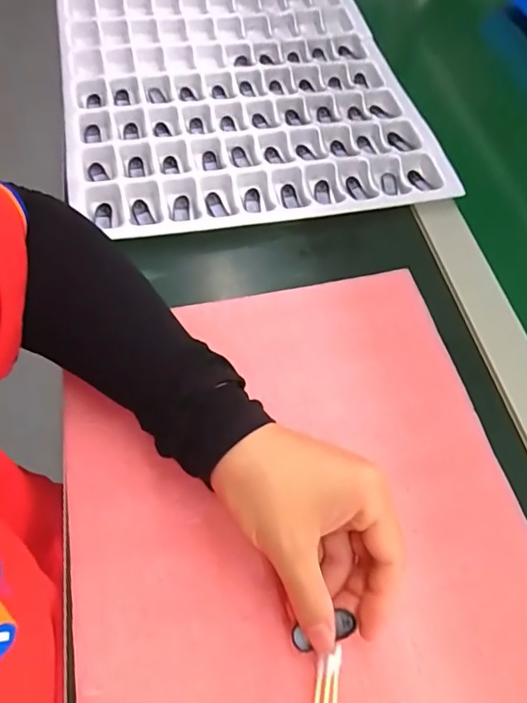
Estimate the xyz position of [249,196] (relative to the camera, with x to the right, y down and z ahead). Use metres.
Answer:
(-0.011, -0.135, 0.437)

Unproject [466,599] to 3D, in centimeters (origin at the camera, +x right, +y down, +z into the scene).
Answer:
(11.3, 13.8, 27.4)

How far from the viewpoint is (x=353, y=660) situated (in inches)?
9.83

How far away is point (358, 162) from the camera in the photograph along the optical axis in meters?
0.451

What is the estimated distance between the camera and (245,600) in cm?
26.3

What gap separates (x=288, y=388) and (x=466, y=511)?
0.133 meters

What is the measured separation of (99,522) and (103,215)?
257 millimetres

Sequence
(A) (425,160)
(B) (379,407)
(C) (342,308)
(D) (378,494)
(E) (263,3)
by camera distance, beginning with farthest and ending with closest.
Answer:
(E) (263,3) > (A) (425,160) > (C) (342,308) > (B) (379,407) > (D) (378,494)

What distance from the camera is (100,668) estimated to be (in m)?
0.241

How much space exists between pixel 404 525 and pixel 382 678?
0.252 ft

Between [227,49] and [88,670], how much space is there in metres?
0.574

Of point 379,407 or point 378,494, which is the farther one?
point 379,407

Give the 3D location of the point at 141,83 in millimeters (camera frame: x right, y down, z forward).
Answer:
(-124, -273, 515)

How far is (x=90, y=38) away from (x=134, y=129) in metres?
0.163

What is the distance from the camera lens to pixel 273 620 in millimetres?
257

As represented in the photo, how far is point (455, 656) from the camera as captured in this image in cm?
25.6

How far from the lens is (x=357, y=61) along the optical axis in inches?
21.24

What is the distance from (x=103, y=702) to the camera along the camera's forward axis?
0.235 meters

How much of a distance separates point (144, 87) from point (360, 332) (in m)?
0.363

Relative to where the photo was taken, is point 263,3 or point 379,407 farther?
point 263,3

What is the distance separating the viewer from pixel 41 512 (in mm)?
315

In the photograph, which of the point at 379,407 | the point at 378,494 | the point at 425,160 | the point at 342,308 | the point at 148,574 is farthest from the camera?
the point at 425,160

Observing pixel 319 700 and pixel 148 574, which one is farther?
pixel 148 574
